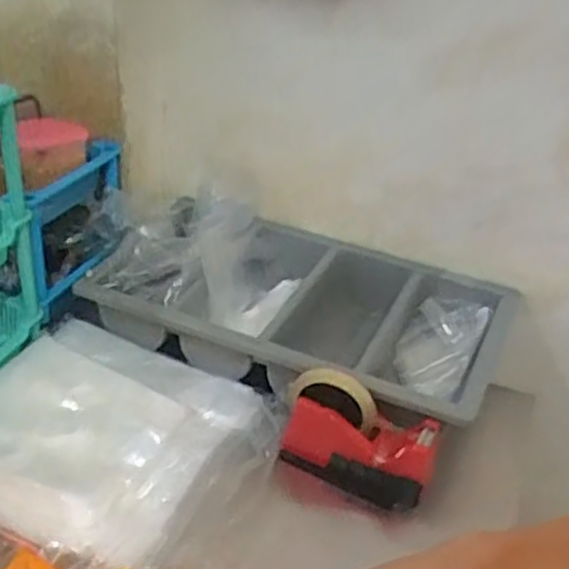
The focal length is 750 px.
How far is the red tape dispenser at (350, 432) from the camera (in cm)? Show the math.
Edge pixels: (288, 401), (432, 475)
True size ≈ 17.3 cm
Size in pixels = √((432 − 288)² + (475 − 401)²) = 162 px
Distance = focal length × true size ÷ size in pixels = 750 × 17.3 ÷ 162 = 80.1 cm
